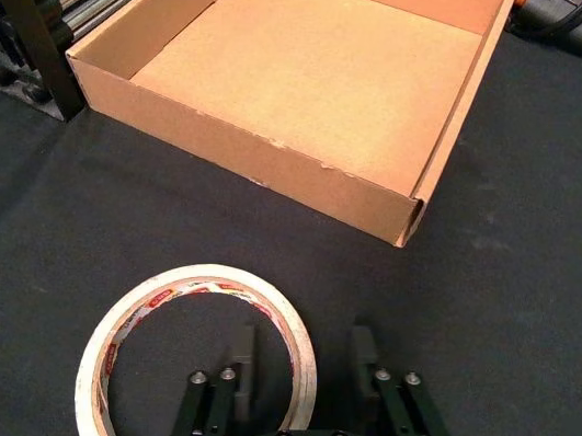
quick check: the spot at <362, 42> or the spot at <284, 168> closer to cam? the spot at <284, 168>
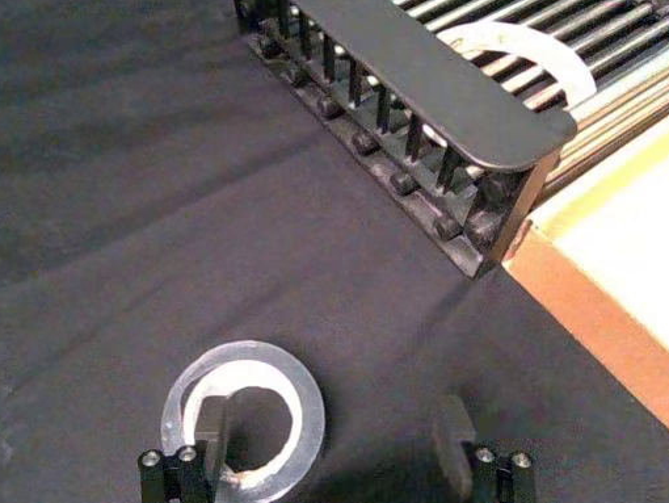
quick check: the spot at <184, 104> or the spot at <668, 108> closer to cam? the spot at <668, 108>
